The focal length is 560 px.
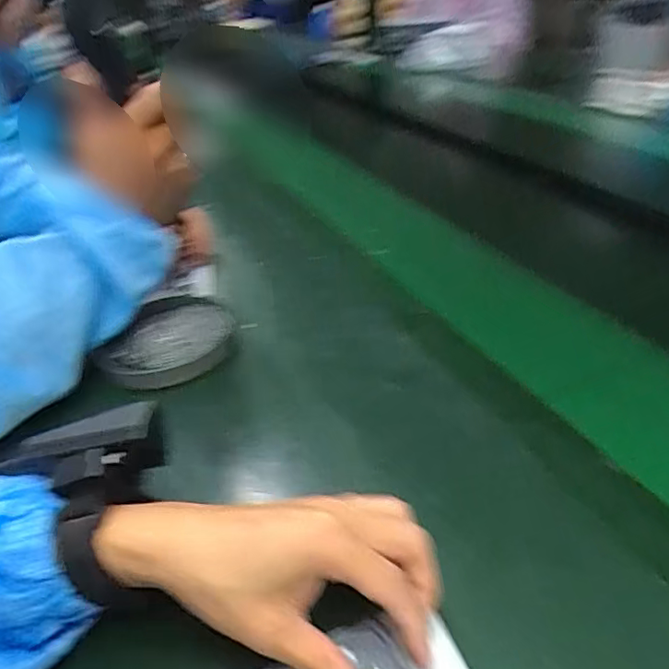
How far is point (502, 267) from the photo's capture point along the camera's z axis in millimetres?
630

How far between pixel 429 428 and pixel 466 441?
0.03 metres

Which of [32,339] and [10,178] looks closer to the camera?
[32,339]

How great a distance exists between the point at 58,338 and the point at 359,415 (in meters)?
0.23

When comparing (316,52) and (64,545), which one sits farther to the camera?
(316,52)

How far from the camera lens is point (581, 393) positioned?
0.42 meters

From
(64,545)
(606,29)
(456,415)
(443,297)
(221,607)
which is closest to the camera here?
(221,607)

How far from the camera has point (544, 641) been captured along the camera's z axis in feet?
0.89

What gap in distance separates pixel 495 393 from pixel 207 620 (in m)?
0.24

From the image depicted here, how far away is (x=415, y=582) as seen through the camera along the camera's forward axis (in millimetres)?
267

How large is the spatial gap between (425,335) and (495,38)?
1.34m

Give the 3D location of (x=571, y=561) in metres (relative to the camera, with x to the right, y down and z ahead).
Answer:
(0.125, 0.120, 0.295)

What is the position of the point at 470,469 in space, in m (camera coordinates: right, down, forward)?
(0.085, 0.084, 0.348)

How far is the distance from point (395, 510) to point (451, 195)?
38.56 inches

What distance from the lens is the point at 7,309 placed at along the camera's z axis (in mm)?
401

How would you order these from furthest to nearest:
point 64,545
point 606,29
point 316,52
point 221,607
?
point 606,29, point 316,52, point 64,545, point 221,607

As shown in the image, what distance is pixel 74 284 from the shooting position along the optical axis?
1.398 ft

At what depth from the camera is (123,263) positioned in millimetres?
445

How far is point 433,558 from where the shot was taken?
27.2 centimetres

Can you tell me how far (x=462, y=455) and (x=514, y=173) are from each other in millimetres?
844

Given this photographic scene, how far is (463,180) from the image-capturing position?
109.0 centimetres

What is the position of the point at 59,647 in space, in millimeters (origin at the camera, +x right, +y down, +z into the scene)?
(-135, 154, 274)
